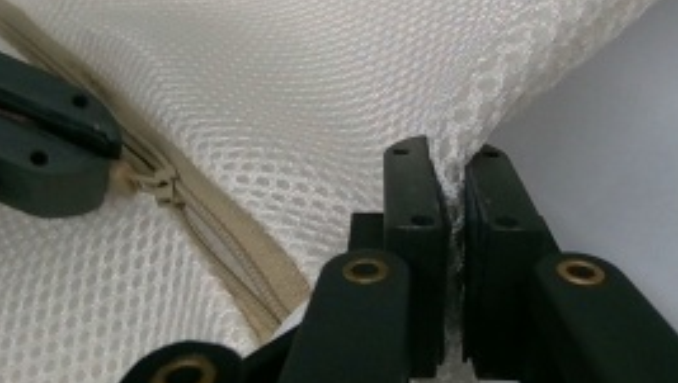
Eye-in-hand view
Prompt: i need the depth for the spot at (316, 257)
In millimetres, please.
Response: 102 millimetres

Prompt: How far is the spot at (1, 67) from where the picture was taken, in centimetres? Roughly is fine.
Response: 10 centimetres

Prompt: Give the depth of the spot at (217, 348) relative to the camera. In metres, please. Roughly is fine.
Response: 0.06 metres

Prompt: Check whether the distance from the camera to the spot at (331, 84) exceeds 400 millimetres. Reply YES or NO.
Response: NO

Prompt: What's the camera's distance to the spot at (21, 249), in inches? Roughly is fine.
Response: 5 inches

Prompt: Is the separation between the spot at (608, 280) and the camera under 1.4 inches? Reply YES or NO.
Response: NO

